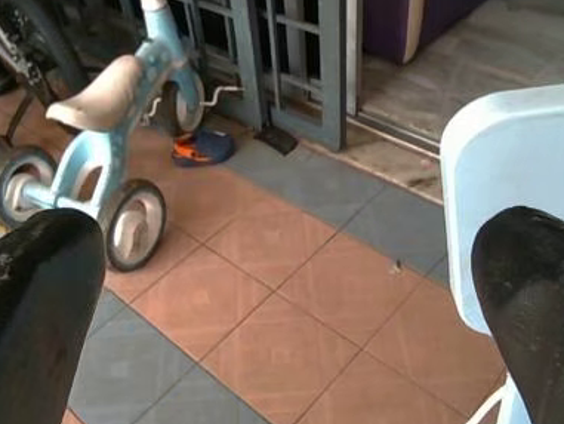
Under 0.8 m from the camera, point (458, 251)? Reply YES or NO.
YES
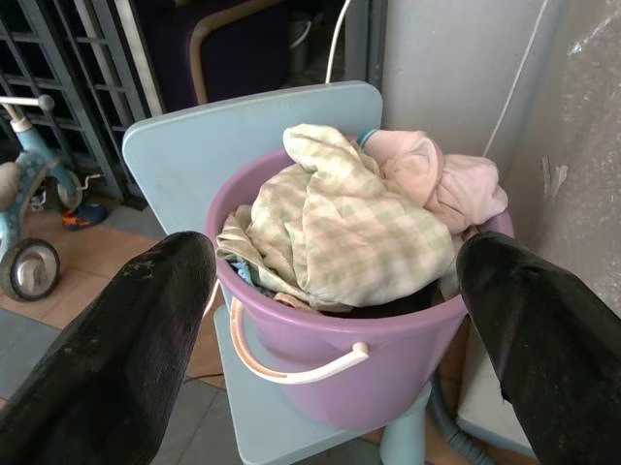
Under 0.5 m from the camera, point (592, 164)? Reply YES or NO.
YES
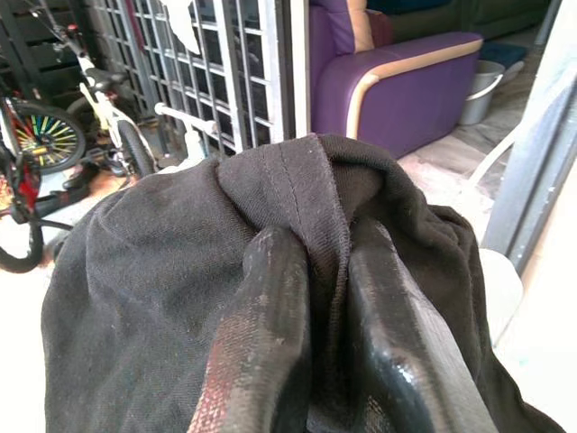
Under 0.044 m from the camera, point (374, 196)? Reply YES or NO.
NO
